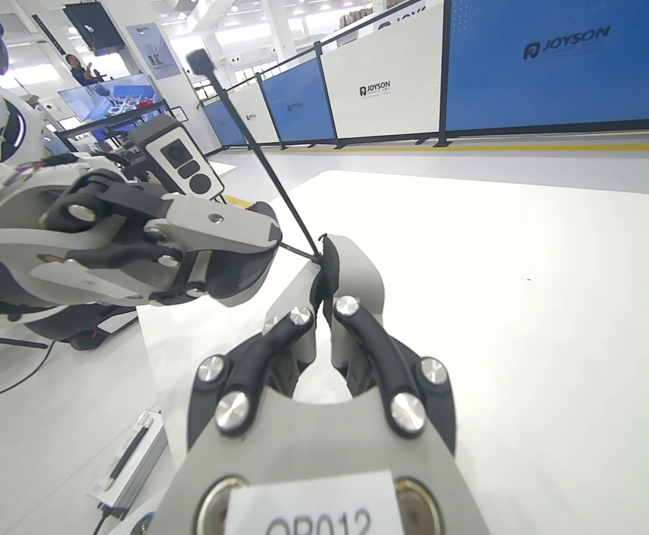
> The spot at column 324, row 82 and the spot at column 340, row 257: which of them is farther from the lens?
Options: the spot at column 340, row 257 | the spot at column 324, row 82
the spot at column 324, row 82
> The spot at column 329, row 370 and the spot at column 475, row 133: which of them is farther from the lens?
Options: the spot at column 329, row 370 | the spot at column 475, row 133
the spot at column 475, row 133
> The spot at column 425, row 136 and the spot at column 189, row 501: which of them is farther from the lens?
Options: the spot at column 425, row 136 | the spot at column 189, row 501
the spot at column 425, row 136
